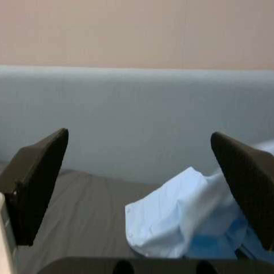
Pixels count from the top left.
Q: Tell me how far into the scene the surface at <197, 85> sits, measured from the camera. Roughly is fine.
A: 0.76m.
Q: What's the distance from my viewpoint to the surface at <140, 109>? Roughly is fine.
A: 0.80m.
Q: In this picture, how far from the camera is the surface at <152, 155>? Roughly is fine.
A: 0.82m.
